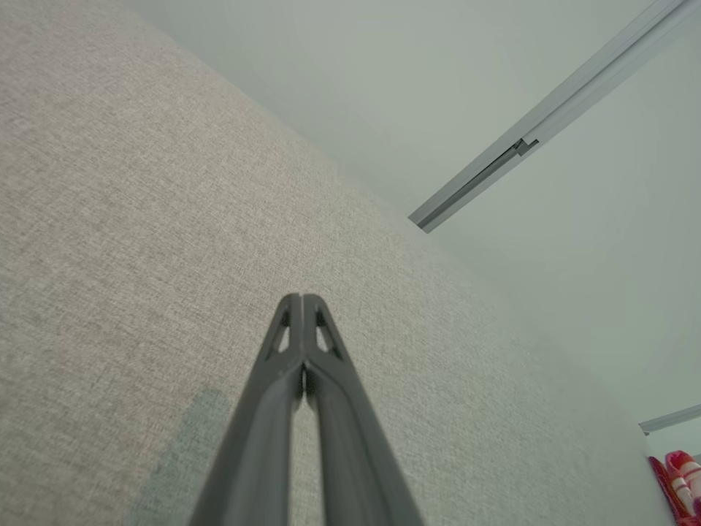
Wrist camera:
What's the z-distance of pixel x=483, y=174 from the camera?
0.699m
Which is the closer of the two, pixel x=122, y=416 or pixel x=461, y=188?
Pixel x=122, y=416
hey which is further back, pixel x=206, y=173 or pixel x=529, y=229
Pixel x=529, y=229
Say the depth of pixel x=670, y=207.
0.711m
